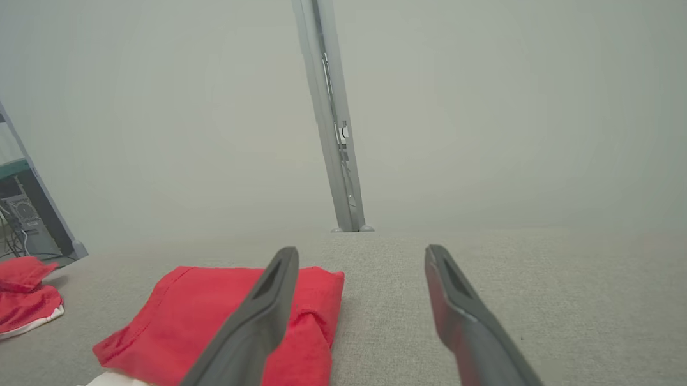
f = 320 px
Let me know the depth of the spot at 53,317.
That's 15.0 inches.
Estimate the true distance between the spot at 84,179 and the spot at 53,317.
About 30.2 inches.
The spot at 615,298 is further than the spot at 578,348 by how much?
1.6 inches behind.
